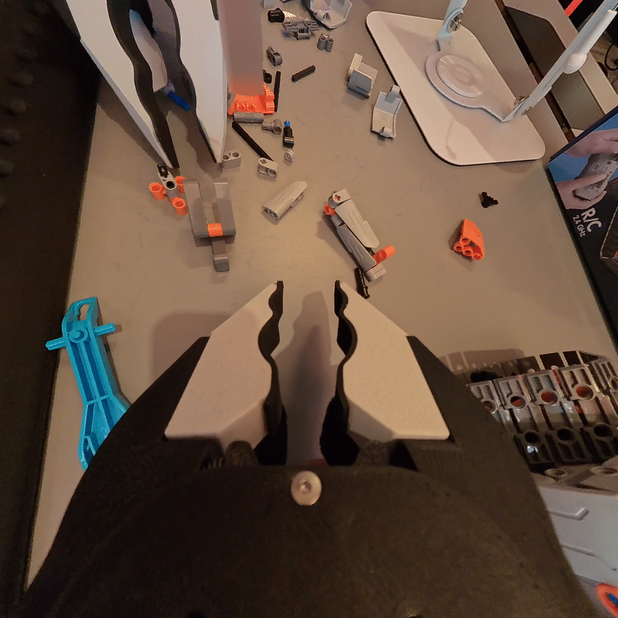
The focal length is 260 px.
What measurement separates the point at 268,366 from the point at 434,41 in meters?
0.450

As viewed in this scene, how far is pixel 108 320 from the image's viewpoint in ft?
0.477

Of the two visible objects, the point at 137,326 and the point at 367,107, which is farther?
the point at 367,107

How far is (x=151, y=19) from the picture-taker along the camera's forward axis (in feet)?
0.598

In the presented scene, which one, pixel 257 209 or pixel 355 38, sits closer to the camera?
pixel 257 209

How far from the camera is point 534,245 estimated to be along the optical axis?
25.0 cm

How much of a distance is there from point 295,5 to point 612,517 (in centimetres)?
44.9

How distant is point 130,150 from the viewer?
180 mm

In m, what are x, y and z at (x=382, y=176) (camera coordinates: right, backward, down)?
(0.066, -0.232, -0.119)

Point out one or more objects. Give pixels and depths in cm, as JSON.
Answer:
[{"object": "orange wedge", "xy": [468, 242], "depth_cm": 21.3}, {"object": "blue box", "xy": [588, 200], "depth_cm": 25.5}, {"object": "black pin", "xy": [361, 284], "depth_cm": 18.6}]

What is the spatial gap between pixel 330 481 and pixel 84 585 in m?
0.040

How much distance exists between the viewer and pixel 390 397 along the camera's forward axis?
0.235ft

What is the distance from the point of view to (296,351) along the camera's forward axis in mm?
166

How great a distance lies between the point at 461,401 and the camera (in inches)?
2.78

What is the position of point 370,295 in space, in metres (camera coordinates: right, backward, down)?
(0.045, -0.191, -0.010)

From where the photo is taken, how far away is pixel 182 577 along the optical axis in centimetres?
3.9

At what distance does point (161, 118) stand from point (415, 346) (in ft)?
0.634

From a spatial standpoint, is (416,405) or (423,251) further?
(423,251)
